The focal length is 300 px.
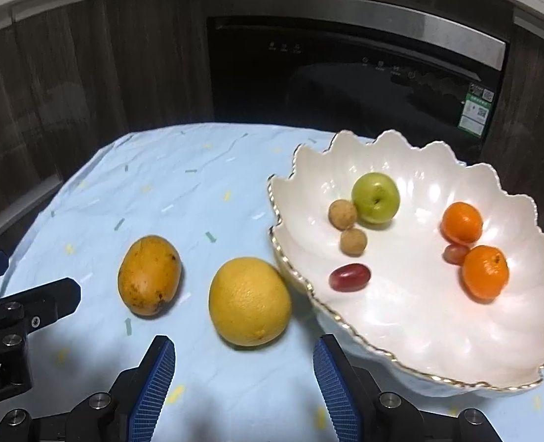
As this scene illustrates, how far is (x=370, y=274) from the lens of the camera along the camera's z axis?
0.731 ft

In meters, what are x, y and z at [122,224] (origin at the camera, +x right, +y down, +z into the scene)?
(-0.151, 0.000, 0.282)

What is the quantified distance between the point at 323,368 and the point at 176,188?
277 millimetres

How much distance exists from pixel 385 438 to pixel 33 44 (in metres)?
0.606

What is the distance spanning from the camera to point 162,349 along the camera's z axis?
0.097 m

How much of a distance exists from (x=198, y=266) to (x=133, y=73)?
497 millimetres

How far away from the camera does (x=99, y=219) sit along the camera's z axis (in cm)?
28.6

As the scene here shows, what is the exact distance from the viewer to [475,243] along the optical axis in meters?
0.267

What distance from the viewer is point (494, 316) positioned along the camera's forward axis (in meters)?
0.203

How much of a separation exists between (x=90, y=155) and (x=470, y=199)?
0.636 m

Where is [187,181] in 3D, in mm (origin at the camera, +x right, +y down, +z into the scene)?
(-96, -47, 342)

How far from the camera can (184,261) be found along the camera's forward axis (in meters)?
0.252

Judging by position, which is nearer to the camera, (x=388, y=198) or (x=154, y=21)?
(x=388, y=198)

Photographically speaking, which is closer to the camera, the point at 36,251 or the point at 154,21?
the point at 36,251

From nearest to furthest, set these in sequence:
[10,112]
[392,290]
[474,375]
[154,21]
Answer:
[474,375], [392,290], [10,112], [154,21]

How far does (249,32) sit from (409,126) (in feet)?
1.184

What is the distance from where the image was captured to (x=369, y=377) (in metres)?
0.087

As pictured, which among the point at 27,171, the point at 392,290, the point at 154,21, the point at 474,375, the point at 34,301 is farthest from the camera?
the point at 154,21

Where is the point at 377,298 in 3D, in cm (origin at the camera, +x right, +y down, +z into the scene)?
(8.3, 5.7, 22.1)

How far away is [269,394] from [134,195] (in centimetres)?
25.7

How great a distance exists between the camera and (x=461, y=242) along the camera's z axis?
0.260 m

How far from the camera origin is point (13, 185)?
0.393 m
